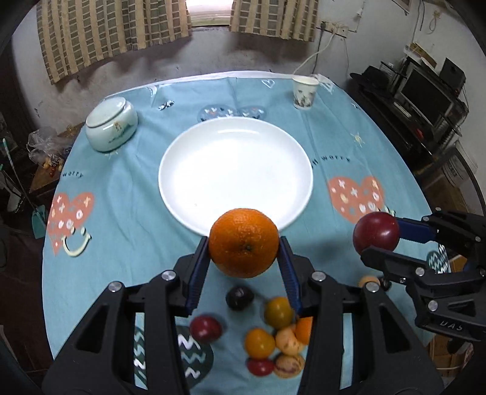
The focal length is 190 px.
**Question:** Would the camera flash's light be weaker by the time it reached the paper cup than at the orange near (243, 236)?
**Answer:** yes

**Question:** If the rule is 'grab the paper cup unless it is farther from the camera than the orange near (243, 236)', should the paper cup be grabbed?
**Answer:** no

**Question:** If pixel rows were numbered from the bottom of the photo upward, which of the paper cup or the orange near (243, 236) would sit on a higher-numbered row?
**Answer:** the paper cup

